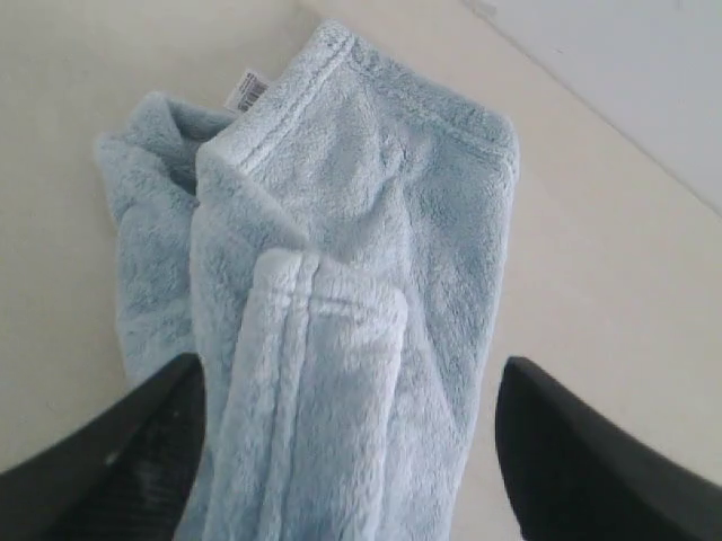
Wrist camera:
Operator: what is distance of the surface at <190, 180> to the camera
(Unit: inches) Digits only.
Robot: 11.5
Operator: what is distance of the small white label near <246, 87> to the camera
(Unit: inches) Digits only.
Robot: 12.6
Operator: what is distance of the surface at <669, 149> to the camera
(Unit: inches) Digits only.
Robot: 15.0
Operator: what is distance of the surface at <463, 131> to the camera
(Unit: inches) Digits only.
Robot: 13.4
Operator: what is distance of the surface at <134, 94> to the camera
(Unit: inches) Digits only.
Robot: 11.8
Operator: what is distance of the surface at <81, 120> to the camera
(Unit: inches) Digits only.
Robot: 11.3
